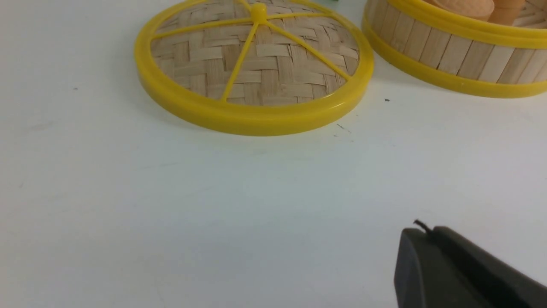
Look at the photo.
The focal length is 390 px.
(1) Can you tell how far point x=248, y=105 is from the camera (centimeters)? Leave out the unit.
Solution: 29.9
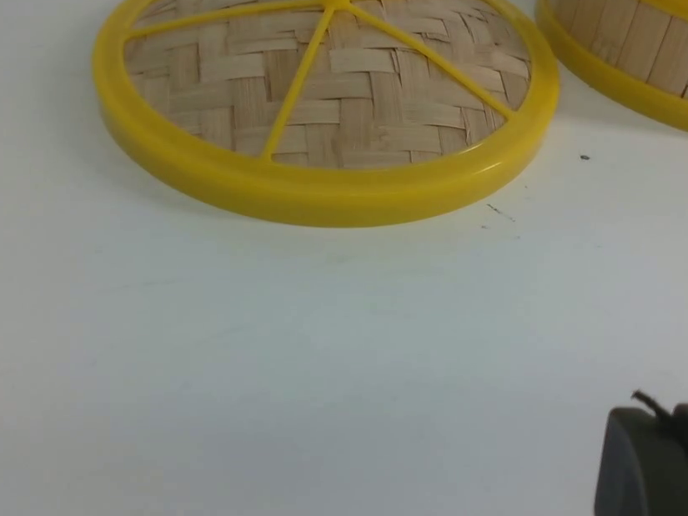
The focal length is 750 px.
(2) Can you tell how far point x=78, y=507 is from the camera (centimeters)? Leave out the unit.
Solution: 21.5
